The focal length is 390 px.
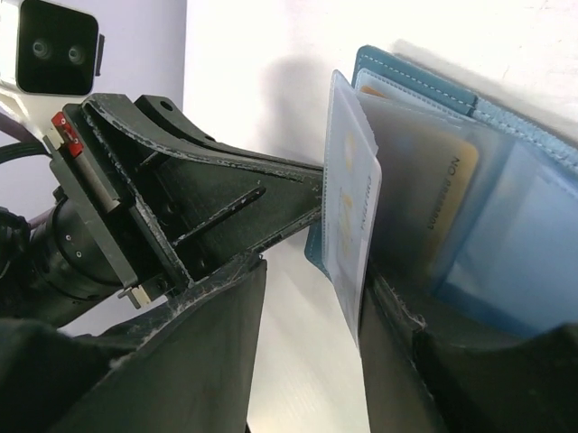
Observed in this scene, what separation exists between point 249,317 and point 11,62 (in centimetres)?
16.5

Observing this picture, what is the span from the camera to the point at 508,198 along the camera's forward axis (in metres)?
0.104

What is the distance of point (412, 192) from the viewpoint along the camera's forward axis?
12.6cm

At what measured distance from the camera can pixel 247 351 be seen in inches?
4.62

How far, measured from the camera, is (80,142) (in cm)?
17.9

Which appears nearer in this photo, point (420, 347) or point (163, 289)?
point (420, 347)

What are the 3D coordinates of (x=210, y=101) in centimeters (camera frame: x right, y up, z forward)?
(-8.3, 12.4, 42.3)

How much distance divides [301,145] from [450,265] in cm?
12.6

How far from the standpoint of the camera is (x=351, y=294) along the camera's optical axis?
125 mm

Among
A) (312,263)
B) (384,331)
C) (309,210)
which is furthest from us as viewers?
(312,263)

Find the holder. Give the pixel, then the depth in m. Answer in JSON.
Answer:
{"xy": [566, 262], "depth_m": 0.091}

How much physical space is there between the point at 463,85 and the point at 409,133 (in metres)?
0.022

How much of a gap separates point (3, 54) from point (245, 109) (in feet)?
0.537

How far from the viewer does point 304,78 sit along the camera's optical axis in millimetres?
218

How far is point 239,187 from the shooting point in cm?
17.9

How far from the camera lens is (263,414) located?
298mm

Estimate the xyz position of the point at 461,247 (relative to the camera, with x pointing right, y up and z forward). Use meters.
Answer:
(0.054, -0.010, 0.119)

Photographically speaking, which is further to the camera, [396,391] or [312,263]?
[312,263]
